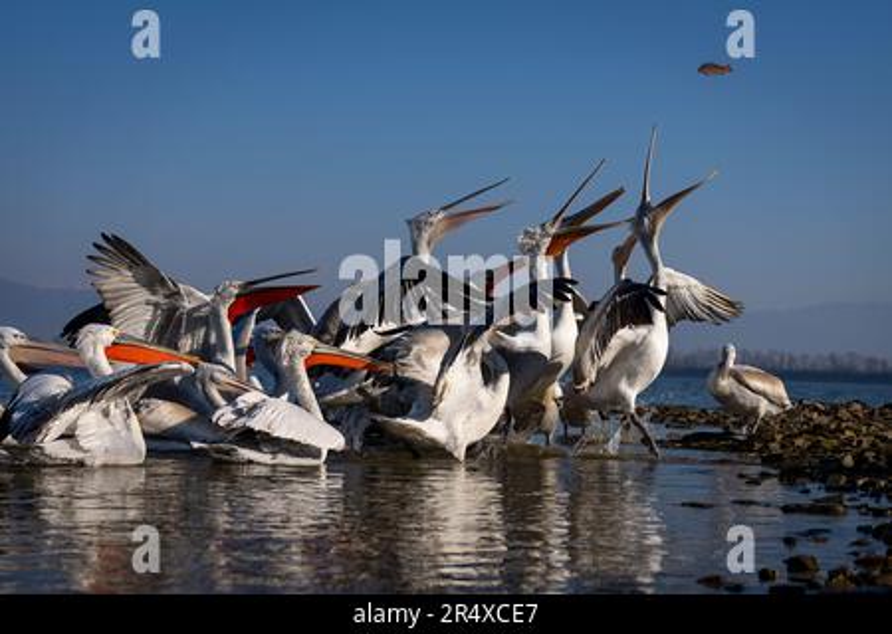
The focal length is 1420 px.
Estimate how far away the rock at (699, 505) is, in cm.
696.5
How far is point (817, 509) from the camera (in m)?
6.746
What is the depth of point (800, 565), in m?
5.086
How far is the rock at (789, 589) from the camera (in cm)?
471.7
